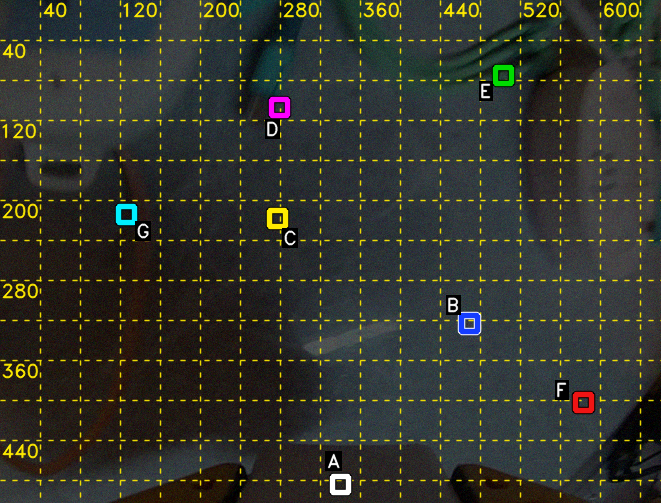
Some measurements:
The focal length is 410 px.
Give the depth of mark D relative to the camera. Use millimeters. 93 mm.
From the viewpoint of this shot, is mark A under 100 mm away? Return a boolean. true
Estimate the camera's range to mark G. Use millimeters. It's 81 mm away.
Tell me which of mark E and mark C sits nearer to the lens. That's mark C.
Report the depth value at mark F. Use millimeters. Mark F sits about 195 mm away.
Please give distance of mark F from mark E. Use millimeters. Somewhere around 191 mm.
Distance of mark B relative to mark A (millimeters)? They're about 81 mm apart.
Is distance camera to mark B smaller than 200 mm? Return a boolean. true
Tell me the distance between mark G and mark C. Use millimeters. I get 36 mm.
